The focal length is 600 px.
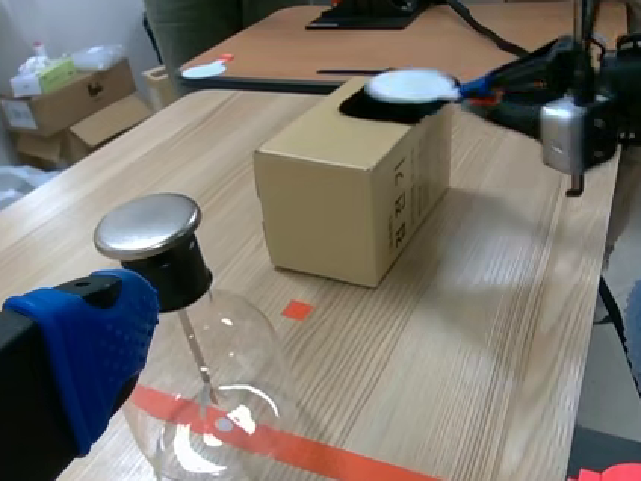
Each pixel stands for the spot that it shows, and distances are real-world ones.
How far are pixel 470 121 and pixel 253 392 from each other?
19.26 inches

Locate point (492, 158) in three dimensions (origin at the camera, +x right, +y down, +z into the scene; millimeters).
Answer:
(180, -86, 621)

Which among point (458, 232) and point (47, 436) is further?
point (458, 232)

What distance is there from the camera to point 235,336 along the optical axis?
311 millimetres

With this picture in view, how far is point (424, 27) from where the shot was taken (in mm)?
1037

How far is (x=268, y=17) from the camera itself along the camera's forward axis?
123.8cm

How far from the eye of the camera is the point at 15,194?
6.546ft

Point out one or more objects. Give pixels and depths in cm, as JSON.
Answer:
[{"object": "flask", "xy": [207, 404], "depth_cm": 31.4}, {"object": "box", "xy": [348, 186], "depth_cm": 41.9}]

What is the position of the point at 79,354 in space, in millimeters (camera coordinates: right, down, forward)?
(-37, 18, 91)

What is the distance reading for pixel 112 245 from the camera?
0.873 ft

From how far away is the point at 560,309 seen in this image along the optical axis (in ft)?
1.369

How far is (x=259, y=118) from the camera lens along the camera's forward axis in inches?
30.61

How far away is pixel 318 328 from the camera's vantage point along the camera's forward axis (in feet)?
1.414

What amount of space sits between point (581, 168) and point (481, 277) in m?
0.123

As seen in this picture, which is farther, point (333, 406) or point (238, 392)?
point (333, 406)

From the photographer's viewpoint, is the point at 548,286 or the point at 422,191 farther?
the point at 422,191

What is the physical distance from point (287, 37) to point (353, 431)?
2.890 feet

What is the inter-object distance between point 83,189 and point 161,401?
417 mm
